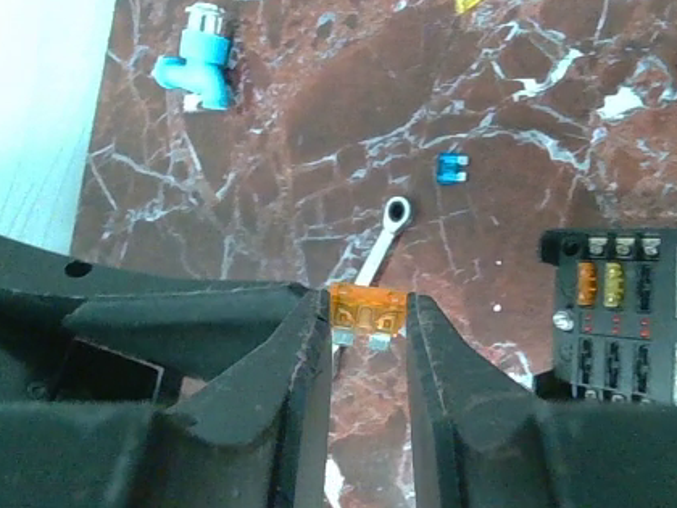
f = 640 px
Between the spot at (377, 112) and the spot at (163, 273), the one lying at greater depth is the spot at (163, 273).
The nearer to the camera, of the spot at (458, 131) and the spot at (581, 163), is the spot at (581, 163).
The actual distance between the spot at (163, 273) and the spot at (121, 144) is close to 16.2 cm.
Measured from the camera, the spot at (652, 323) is 25.9 cm away.
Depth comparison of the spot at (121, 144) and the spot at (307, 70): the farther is the spot at (121, 144).
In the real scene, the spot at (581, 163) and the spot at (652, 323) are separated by 9.1 cm, point to point.
